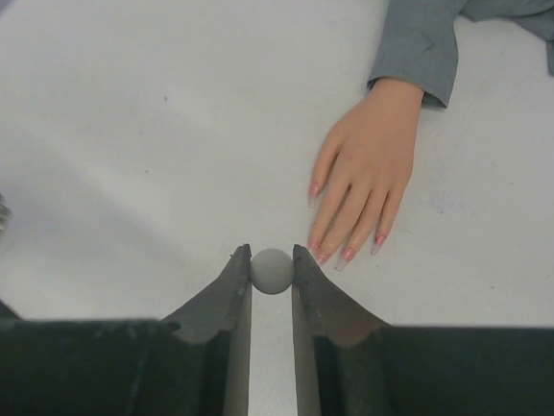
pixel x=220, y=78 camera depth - 424 millimetres
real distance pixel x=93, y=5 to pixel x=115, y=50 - 88 millimetres
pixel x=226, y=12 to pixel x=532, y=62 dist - 343 millimetres
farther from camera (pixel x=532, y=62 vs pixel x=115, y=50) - pixel x=115, y=50
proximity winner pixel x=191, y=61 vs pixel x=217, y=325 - pixel x=217, y=325
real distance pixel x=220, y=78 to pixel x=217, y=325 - 392 millimetres
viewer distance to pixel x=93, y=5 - 487 millimetres
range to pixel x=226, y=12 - 453 millimetres
